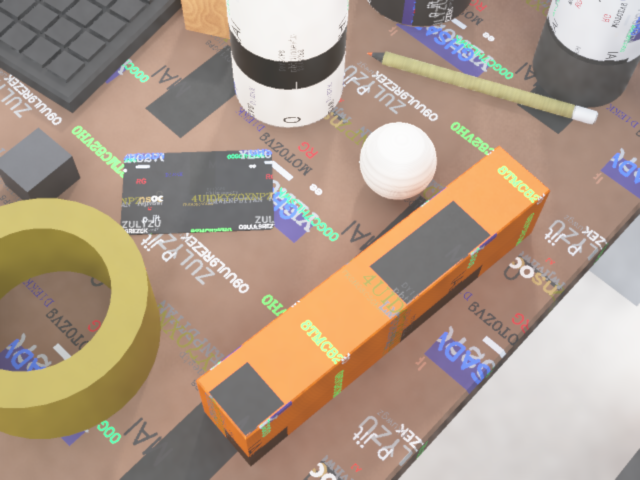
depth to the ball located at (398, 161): 0.499m.
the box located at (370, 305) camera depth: 0.449m.
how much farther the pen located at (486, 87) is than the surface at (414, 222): 0.092m.
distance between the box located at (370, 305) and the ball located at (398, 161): 0.091m.
